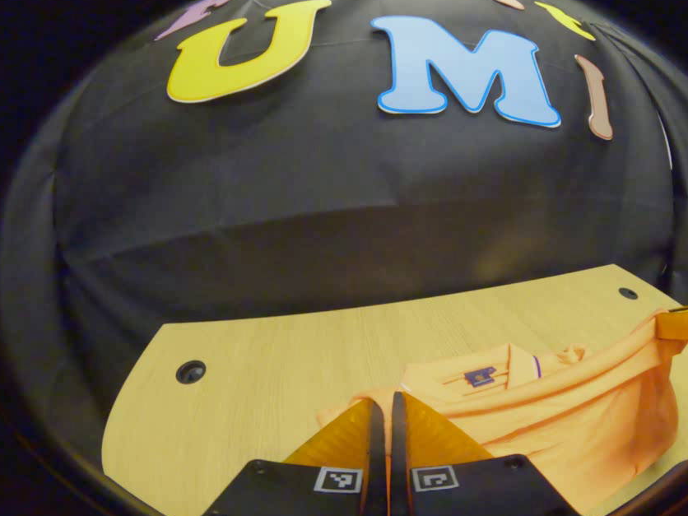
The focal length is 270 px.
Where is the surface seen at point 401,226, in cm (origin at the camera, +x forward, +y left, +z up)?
(44.4, -9.7, 6.2)

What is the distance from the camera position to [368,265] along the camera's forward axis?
18.59 inches

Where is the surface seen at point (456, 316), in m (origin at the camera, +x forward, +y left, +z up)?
(0.412, -0.192, -0.114)

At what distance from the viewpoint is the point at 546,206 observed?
427mm

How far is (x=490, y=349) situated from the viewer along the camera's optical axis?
31.1 centimetres

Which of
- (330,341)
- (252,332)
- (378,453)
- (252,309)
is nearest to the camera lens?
(378,453)

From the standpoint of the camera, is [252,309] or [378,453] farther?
[252,309]

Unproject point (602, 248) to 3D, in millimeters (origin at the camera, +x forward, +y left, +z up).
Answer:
(473, -720, 50)

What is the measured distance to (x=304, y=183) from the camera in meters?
0.422

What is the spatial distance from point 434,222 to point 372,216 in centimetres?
11.0

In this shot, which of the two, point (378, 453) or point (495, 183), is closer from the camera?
point (378, 453)

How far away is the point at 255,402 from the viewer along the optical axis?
0.284 m

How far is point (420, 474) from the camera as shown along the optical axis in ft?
0.171

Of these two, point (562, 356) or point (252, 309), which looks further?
point (252, 309)

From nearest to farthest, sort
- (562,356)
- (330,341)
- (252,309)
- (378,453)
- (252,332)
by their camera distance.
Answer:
(378,453)
(562,356)
(330,341)
(252,332)
(252,309)

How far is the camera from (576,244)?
0.466 meters

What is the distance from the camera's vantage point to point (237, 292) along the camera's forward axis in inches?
19.54

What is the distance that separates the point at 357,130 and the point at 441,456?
1.519 ft

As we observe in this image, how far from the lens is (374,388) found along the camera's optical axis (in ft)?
0.958

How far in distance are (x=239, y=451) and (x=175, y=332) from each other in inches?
13.70

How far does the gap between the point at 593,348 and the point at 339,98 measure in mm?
632

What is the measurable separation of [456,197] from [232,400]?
1.669 ft

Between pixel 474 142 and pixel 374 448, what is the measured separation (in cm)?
49.1
